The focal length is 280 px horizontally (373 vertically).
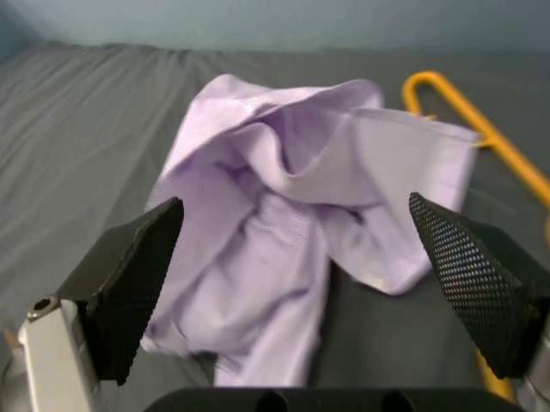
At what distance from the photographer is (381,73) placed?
461 mm

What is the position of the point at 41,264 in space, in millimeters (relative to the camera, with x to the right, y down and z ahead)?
(-394, 73, 473)

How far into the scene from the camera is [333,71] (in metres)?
0.515

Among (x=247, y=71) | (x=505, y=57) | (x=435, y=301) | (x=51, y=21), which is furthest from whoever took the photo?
(x=51, y=21)

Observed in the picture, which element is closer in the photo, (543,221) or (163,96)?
(543,221)

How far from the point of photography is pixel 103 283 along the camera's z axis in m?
0.073

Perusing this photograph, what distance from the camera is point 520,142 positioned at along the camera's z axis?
330 mm

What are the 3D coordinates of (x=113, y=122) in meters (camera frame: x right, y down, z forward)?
(-0.358, -0.146, 0.630)

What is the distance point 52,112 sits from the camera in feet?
2.375

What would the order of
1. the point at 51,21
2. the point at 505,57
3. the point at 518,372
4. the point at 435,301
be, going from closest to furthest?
the point at 518,372
the point at 435,301
the point at 505,57
the point at 51,21

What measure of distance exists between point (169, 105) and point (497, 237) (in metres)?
0.632

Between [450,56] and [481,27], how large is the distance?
1.89 inches

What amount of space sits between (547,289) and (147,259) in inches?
4.32

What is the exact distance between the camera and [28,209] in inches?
21.72

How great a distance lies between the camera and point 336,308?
296mm

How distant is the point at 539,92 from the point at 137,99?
736 millimetres

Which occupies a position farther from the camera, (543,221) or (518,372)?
(543,221)

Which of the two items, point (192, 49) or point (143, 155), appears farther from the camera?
point (192, 49)

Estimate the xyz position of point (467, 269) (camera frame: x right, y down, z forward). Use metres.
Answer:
(0.060, 0.014, 0.085)

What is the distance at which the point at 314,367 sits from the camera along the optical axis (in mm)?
275

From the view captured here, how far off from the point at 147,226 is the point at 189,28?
73.0 cm

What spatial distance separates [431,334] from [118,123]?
0.657 m

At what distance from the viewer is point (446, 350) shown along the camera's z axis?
0.817 ft
